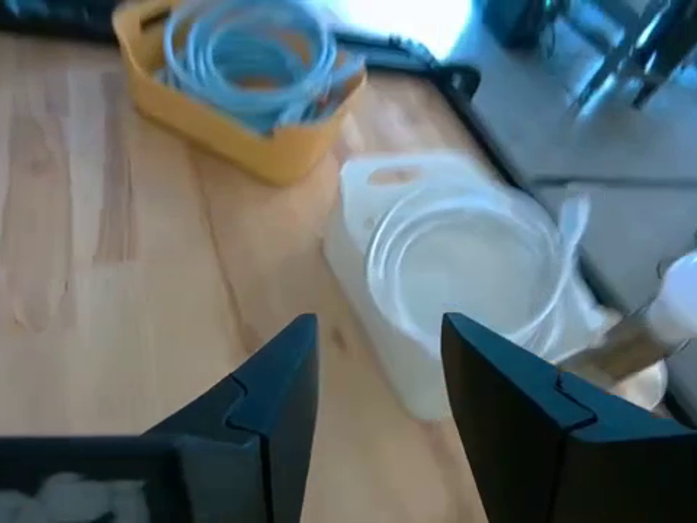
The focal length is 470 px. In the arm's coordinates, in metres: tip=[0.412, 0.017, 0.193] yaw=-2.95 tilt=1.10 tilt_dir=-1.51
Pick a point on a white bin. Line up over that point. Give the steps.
White bin: at (386, 333)
Where the gripper would land: below the image
Gap right in the image ≈ 0.065 m
Gap up in the image ≈ 0.122 m
Image right, in the arm's axes = (cos(yaw), sin(yaw)) = (cos(-2.95), sin(-2.95)) = (-0.982, -0.190)
Image up, in the arm's axes = (-sin(yaw), cos(yaw)) = (0.190, -0.982)
Move = gap right * image right + gap up * image up = 0.065 * (-0.982, -0.190) + 0.122 * (0.190, -0.982) = (-0.041, -0.132) m
Target = tip + move = (0.412, 0.017) + (-0.041, -0.132) = (0.371, -0.115) m
Distance to move = sqrt((-0.041)^2 + (-0.132)^2) = 0.138 m
Already lined up (within 0.02 m)? 0.138 >= 0.02, so no
